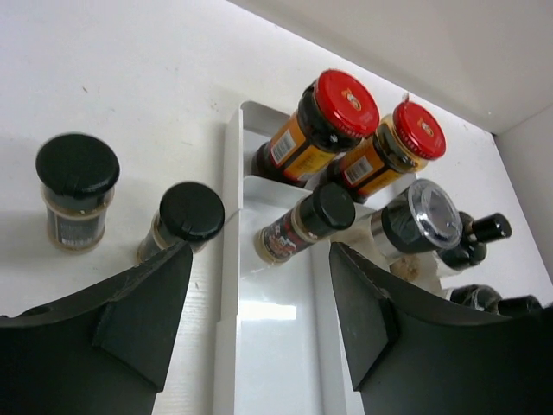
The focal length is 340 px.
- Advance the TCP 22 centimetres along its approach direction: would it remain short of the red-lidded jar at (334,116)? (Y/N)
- N.
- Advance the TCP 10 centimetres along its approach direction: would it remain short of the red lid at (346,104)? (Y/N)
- Y.
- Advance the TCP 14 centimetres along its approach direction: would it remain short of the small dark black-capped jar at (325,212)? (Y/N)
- N.
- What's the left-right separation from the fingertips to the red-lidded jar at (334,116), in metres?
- Right: 0.056 metres.
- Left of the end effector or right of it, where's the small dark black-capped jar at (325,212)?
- Right.
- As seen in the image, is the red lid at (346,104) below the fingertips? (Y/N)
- N.
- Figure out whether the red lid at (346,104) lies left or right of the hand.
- Right.
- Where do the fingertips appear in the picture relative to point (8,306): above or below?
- Above.
